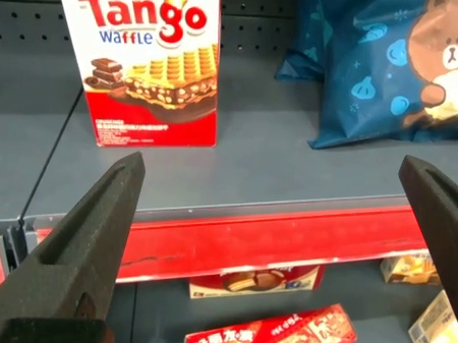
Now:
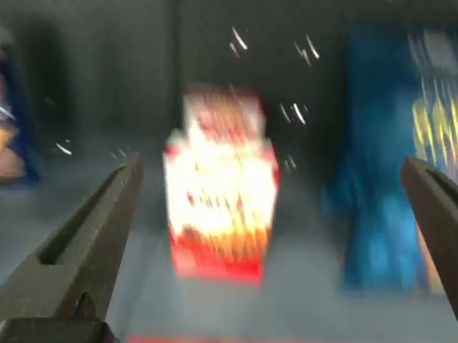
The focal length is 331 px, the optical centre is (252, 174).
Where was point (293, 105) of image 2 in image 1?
out of view
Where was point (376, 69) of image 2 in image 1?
out of view
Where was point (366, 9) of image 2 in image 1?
out of view
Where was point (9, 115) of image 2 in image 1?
out of view
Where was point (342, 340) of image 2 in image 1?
[330, 189]
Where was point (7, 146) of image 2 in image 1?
out of view
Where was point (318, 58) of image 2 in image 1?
out of view
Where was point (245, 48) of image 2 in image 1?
out of view
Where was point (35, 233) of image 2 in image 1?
out of view
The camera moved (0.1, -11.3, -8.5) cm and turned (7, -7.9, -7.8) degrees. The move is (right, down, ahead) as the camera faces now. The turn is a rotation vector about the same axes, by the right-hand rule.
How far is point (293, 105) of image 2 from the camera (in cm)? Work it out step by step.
Match in image 1: out of view, so can't triangulate
Depth by eye ≈ 53.0 cm
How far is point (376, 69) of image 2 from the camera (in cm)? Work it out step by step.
Match in image 1: out of view, so can't triangulate
Depth by eye ≈ 44.4 cm
